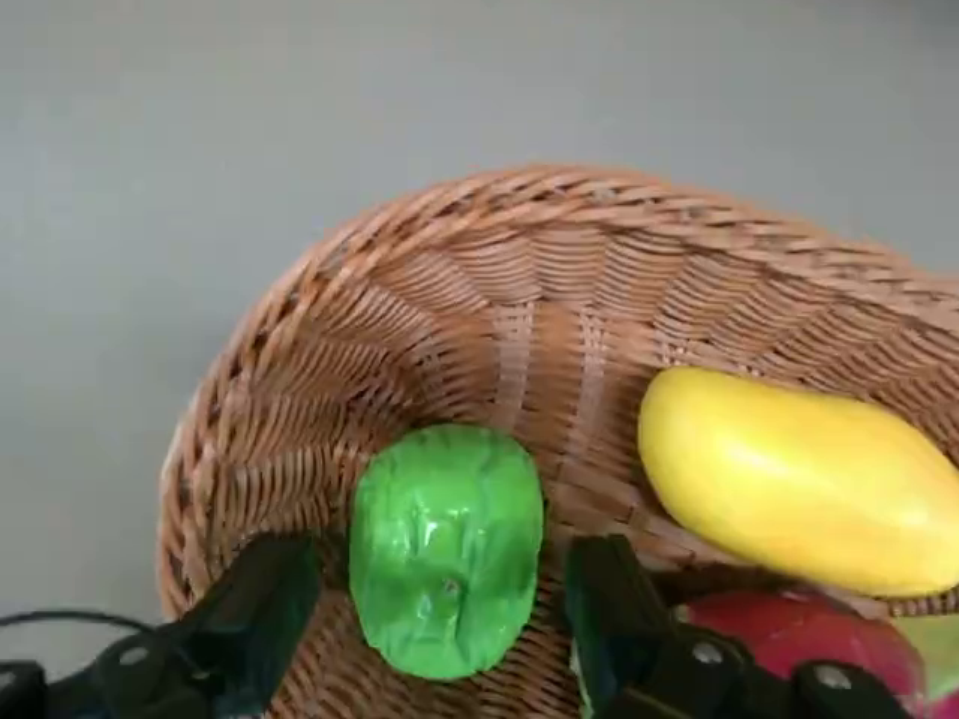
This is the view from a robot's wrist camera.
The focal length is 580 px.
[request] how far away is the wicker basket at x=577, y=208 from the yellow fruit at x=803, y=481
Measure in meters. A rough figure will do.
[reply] Straight-line distance, the yellow fruit at x=803, y=481 to the wicker basket at x=577, y=208: 0.11 m.
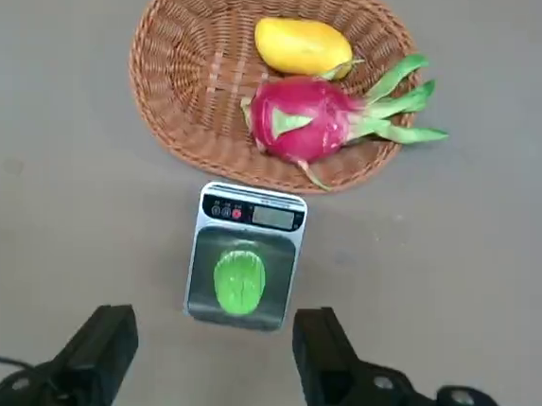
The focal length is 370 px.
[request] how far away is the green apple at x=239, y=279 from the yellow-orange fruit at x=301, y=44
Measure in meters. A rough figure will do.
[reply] Straight-line distance, the yellow-orange fruit at x=301, y=44 to the green apple at x=239, y=279: 0.28 m.
